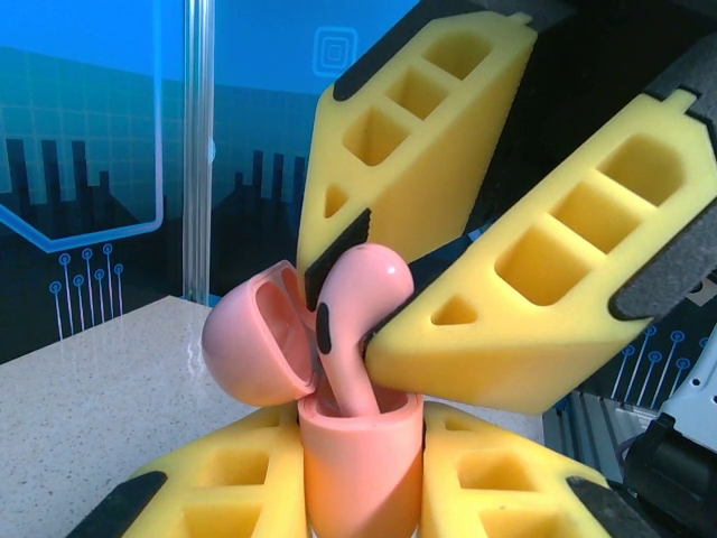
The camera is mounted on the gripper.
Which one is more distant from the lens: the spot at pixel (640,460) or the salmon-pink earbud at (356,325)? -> The spot at pixel (640,460)
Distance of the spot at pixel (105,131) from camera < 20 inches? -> No
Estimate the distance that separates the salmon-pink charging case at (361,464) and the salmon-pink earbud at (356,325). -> About 0.8 inches
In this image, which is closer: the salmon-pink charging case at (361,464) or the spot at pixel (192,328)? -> The salmon-pink charging case at (361,464)
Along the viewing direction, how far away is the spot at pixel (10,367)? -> About 22.8 inches
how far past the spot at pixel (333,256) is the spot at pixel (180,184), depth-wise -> About 29.6 inches
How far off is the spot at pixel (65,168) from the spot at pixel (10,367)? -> About 11.0 inches
